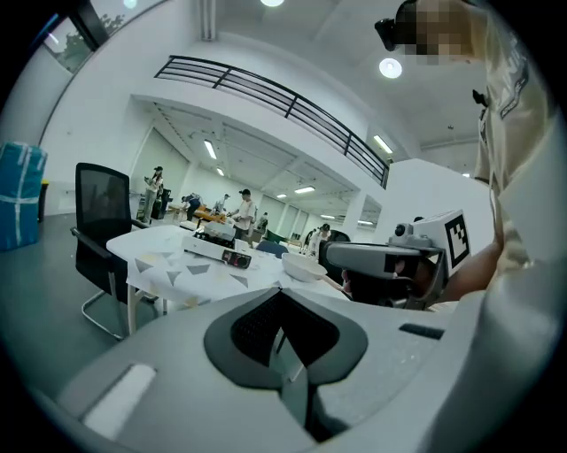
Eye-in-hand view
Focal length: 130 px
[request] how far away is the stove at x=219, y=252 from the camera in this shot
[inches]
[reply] 22.8 in
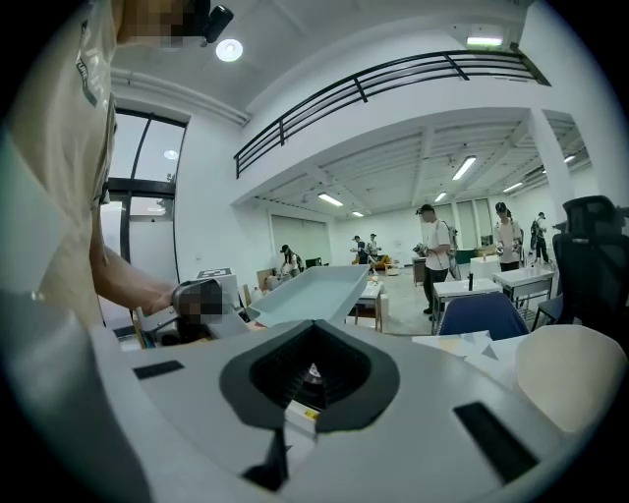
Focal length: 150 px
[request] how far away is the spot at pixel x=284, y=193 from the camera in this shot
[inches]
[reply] 139.5 in
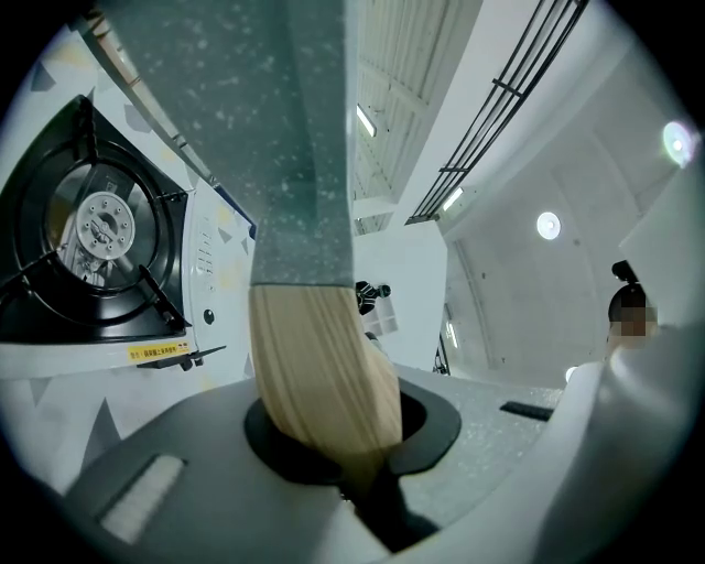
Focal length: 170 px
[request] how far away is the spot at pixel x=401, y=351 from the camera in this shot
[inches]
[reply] 116.0 in
